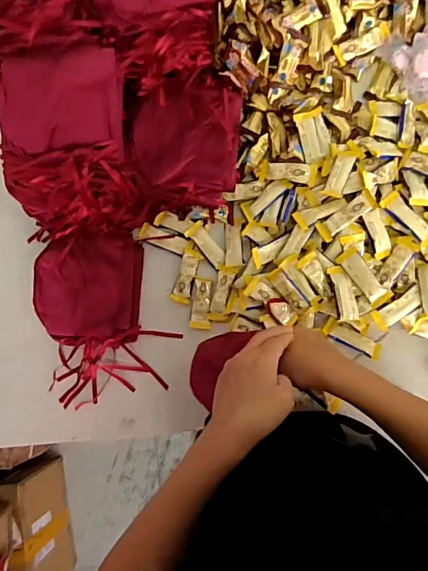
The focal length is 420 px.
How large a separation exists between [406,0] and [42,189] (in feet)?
1.91

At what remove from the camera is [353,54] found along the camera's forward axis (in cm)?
62.8

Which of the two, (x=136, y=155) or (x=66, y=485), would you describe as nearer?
(x=136, y=155)

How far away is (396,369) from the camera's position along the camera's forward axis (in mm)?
586

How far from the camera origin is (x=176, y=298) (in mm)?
631

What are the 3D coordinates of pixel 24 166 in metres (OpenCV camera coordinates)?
(-0.245, -0.153, 0.539)

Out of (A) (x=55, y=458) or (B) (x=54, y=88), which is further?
(A) (x=55, y=458)

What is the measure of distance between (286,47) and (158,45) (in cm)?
18.6

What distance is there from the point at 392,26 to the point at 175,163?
389 mm

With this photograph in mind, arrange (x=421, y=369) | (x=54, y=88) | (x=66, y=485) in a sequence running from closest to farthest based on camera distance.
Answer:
(x=54, y=88), (x=421, y=369), (x=66, y=485)

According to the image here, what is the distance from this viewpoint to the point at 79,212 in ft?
1.95

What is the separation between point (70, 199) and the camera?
57.3cm

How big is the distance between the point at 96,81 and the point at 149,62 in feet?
0.29

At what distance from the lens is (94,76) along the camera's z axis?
531 mm

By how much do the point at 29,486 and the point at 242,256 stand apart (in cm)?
92.9

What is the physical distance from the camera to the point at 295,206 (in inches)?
23.80

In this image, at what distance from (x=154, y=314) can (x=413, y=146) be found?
1.468 ft

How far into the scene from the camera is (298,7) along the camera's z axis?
60.1 cm

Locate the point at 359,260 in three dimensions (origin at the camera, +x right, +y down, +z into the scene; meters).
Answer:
(0.196, -0.033, 0.560)

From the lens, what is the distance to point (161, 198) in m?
0.61

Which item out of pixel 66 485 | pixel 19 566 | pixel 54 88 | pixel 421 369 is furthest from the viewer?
pixel 66 485

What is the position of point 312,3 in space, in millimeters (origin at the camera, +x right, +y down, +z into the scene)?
(141, -402, 596)

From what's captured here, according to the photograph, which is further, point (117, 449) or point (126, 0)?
point (117, 449)
